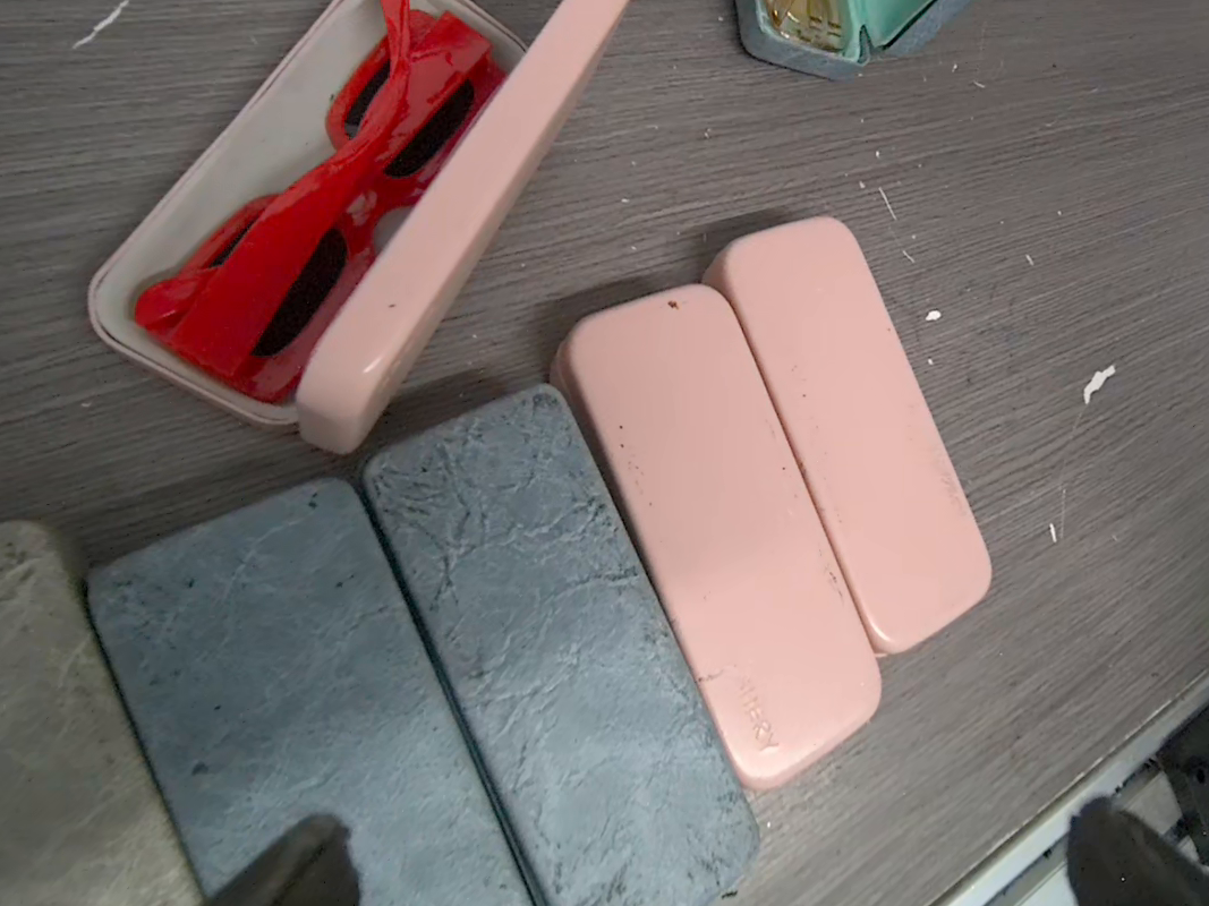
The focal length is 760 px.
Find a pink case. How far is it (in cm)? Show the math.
Pixel: (799, 288)
Opposite edges: (767, 230), (947, 623)
Apparent span = sqrt((947 - 767)^2 + (623 - 230)^2) = 432 px
Real span ≈ 16.1 cm
Depth = focal length * real span / apparent span = 760 * 16.1 / 432 = 28.3 cm
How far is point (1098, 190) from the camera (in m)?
0.451
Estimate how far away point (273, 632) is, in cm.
19.8
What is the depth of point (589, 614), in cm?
23.4
